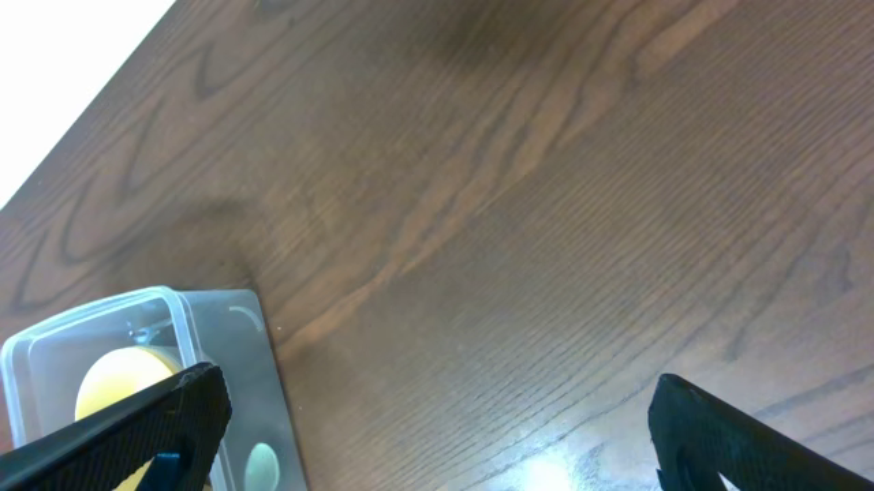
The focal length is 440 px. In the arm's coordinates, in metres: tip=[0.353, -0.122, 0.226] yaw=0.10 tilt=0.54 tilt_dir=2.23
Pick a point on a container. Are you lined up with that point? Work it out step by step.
Container: at (201, 326)
Going straight down, the gripper lands at: (532, 300)
Offset right in the picture ≈ -0.219 m
Offset up in the picture ≈ -0.020 m
Picture right, in the arm's axes = (cos(yaw), sin(yaw)) = (cos(0.10), sin(0.10)) = (0.995, 0.100)
Picture up, in the arm's axes = (-sin(yaw), cos(yaw)) = (-0.100, 0.995)
Move = offset right * picture right + offset up * picture up = -0.219 * (0.995, 0.100) + (-0.020) * (-0.100, 0.995) = (-0.216, -0.042) m
Target = tip + move = (0.353, -0.122) + (-0.216, -0.042) = (0.137, -0.164) m
Distance to move = sqrt((-0.216)^2 + (-0.042)^2) = 0.220 m
Lined up (within 0.02 m)? 0.220 >= 0.02, so no
